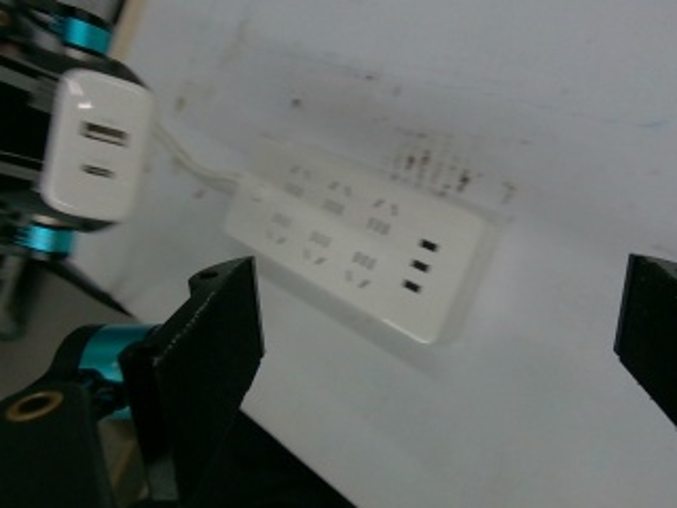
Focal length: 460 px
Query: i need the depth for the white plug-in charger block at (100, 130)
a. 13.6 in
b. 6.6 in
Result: b.
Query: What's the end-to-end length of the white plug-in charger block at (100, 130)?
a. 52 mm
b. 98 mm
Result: a.
